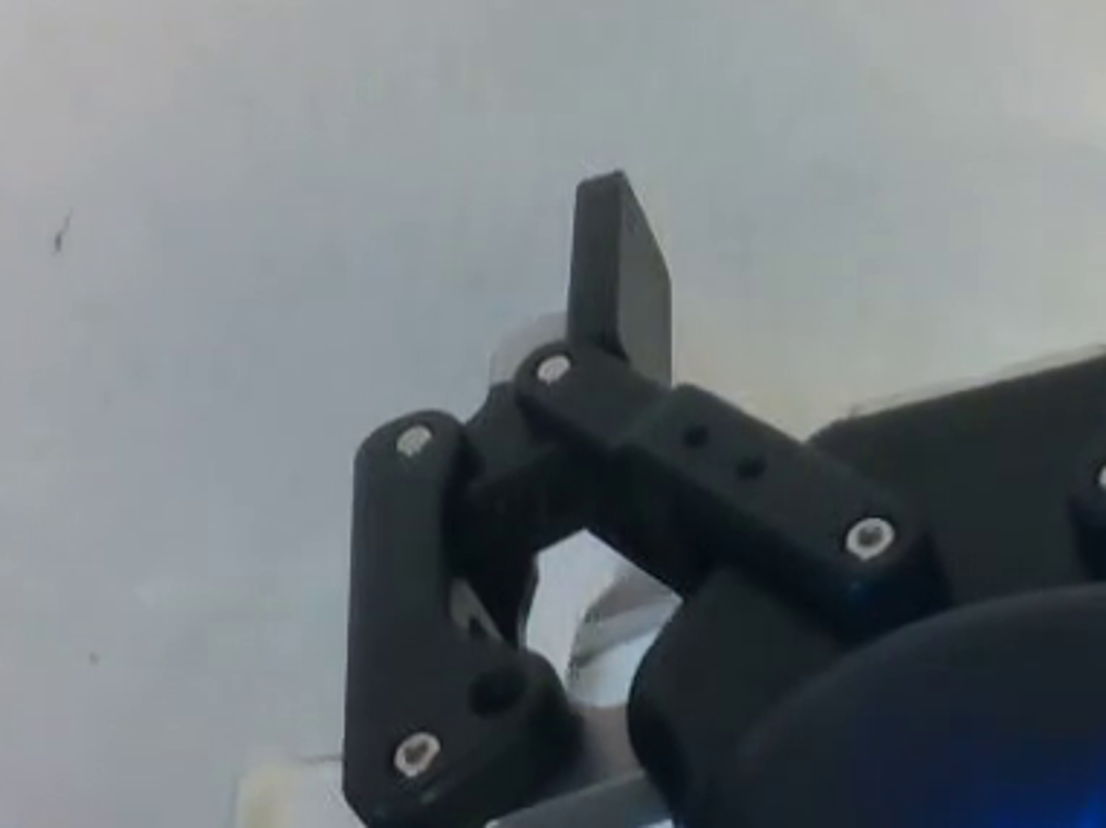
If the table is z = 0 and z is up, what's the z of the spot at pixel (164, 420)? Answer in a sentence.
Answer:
It's 0.0 cm up.
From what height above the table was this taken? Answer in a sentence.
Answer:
It's 41.5 cm up.
